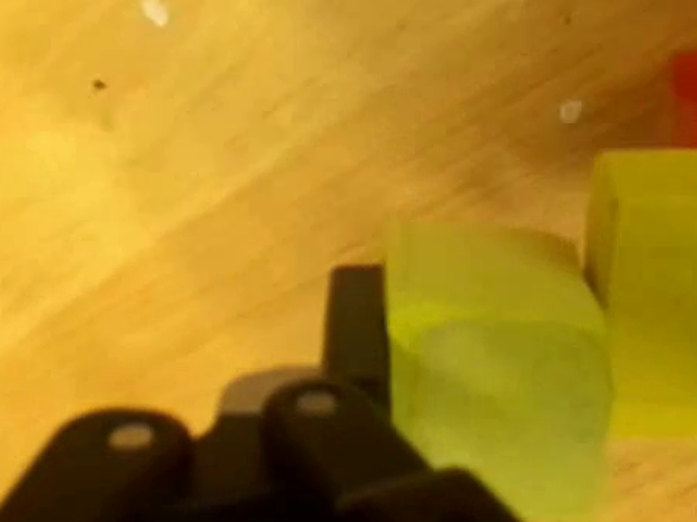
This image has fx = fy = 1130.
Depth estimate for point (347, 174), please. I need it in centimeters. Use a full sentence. In camera coordinates, point (347, 174) has a depth of 22.6 cm.
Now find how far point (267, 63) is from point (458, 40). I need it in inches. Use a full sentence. The estimated distance from point (267, 63) to point (458, 40) is 1.5 in.
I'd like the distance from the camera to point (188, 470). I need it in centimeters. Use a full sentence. The camera is separated from point (188, 470) by 11.5 cm.
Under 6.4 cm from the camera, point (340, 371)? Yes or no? no
